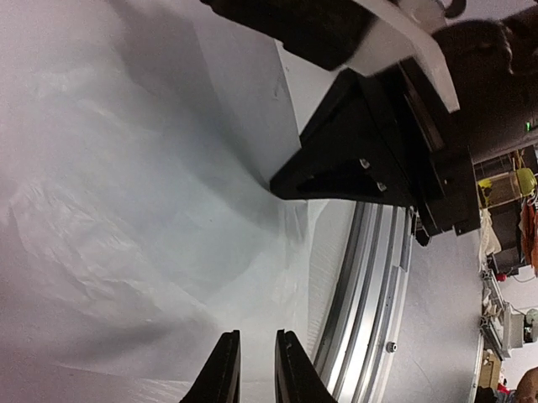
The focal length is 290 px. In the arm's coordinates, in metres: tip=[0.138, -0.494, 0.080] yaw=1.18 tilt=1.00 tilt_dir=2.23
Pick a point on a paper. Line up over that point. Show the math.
Paper: at (127, 211)
Where the gripper would land: (262, 341)
Error right in the image: about -0.039 m
Error up in the image: about 0.060 m
Image right, in the arm's axes = (cos(yaw), sin(yaw)) = (cos(1.18), sin(1.18)) = (0.381, 0.925)
Image up, in the arm's axes = (-sin(yaw), cos(yaw)) = (-0.925, 0.381)
Move = error right * image right + error up * image up = -0.039 * (0.381, 0.925) + 0.060 * (-0.925, 0.381) = (-0.070, -0.013) m
Goal = tip + move = (0.138, -0.494) + (-0.070, -0.013) = (0.068, -0.507) m
Length of the move = sqrt((-0.070)^2 + (-0.013)^2) = 0.071 m
Lined up before the move (within 0.02 m)? 0.071 >= 0.02, so no
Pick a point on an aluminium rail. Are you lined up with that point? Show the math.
Aluminium rail: at (370, 278)
Where the gripper would land: (262, 341)
Error right in the image: about 0.169 m
Error up in the image: about 0.033 m
Image right, in the arm's axes = (cos(yaw), sin(yaw)) = (cos(1.18), sin(1.18)) = (0.381, 0.925)
Image up, in the arm's axes = (-sin(yaw), cos(yaw)) = (-0.925, 0.381)
Move = error right * image right + error up * image up = 0.169 * (0.381, 0.925) + 0.033 * (-0.925, 0.381) = (0.034, 0.169) m
Goal = tip + move = (0.138, -0.494) + (0.034, 0.169) = (0.172, -0.325) m
Length of the move = sqrt(0.034^2 + 0.169^2) = 0.172 m
Lined up (within 0.02 m)? 0.172 >= 0.02, so no
